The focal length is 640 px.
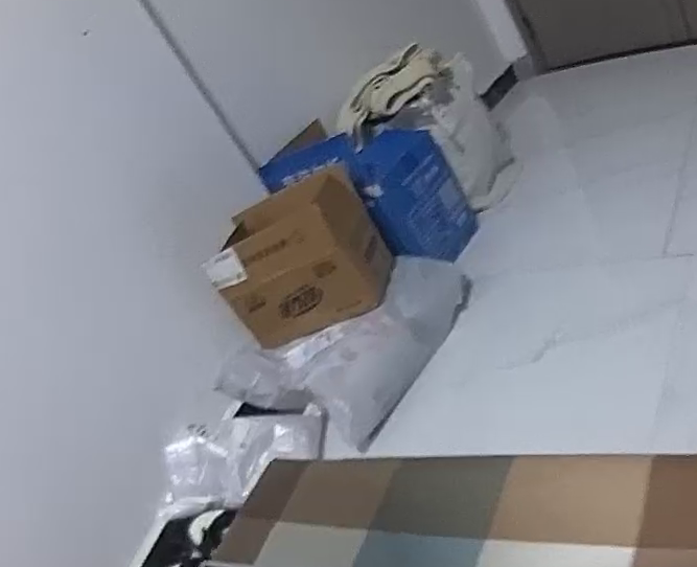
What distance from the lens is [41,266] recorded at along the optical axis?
3.249 feet

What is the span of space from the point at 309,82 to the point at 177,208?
0.52 meters

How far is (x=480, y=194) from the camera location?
1.50m

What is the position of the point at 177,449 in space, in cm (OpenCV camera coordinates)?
(-29.8, 26.3, 105.0)

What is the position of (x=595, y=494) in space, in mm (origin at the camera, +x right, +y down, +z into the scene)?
(95, 80, 227)

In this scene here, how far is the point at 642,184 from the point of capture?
1266 millimetres

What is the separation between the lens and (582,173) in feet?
4.73

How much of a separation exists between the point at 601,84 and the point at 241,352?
1.45 meters

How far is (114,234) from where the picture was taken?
1096mm

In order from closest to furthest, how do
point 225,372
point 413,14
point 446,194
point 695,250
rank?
point 695,250, point 225,372, point 446,194, point 413,14

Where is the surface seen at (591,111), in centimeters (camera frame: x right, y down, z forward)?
(67.0, -53.7, 176.5)

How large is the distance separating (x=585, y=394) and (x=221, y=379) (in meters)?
0.67

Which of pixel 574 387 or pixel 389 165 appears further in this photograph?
pixel 389 165

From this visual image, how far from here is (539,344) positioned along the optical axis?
100.2 cm

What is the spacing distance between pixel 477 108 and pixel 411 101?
22.6 cm

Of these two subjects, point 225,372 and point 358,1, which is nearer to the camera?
point 225,372

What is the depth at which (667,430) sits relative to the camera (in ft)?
2.39

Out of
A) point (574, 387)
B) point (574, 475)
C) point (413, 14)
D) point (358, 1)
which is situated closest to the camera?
point (574, 475)

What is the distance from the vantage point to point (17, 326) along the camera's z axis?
3.094ft

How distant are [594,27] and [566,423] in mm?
1831

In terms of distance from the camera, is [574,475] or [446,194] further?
[446,194]

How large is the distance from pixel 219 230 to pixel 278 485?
97.0cm

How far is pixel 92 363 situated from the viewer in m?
1.03
